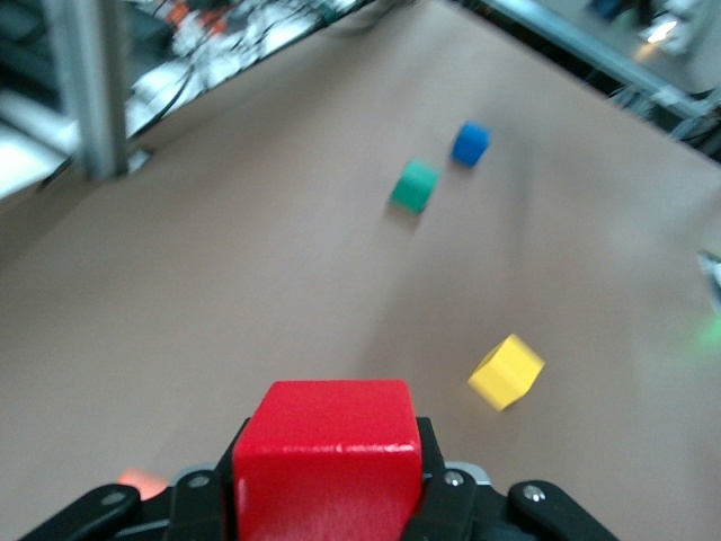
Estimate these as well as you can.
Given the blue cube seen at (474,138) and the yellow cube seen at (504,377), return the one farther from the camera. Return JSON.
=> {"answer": "blue cube"}
